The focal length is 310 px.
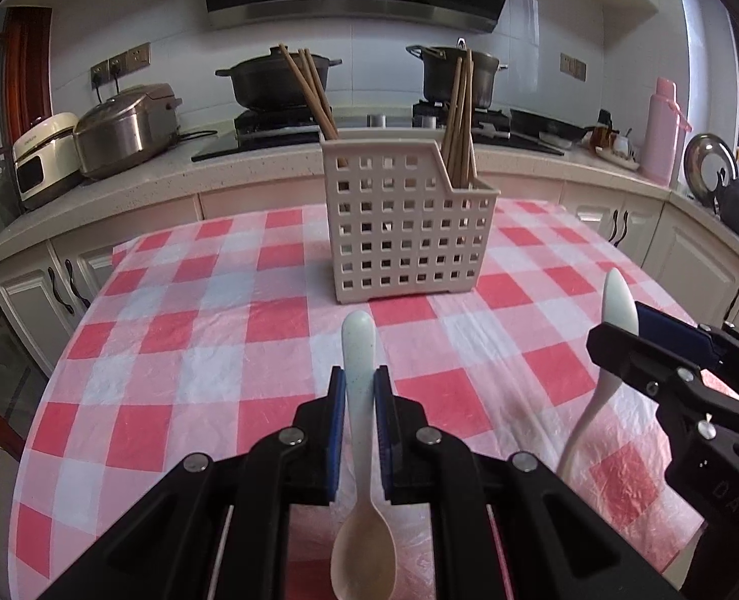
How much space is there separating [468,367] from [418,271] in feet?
0.319

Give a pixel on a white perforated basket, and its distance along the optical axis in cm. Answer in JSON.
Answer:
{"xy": [402, 240], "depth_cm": 25.9}

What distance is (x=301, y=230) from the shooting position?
418 mm

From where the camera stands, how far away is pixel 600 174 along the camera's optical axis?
0.543 metres

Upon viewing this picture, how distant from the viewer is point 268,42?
2.264 feet

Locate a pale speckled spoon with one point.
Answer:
(361, 563)

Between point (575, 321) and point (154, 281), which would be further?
point (154, 281)

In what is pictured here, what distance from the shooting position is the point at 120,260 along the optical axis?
0.395 meters

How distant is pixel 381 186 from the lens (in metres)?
0.223

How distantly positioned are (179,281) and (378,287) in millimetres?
237

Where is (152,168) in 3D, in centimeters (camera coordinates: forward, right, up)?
(47.0, -42.9, 26.3)

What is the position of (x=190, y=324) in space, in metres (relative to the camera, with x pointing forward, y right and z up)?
(0.262, -0.169, -0.024)

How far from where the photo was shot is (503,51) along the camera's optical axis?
0.818 meters

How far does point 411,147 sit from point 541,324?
199 mm

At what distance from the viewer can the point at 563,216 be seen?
1.650 ft

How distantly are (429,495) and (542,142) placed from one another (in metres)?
1.019

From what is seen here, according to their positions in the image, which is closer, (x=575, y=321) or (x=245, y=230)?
(x=575, y=321)

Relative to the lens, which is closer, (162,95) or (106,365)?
(106,365)

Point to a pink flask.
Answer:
[662, 129]

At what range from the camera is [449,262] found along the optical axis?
0.278 metres
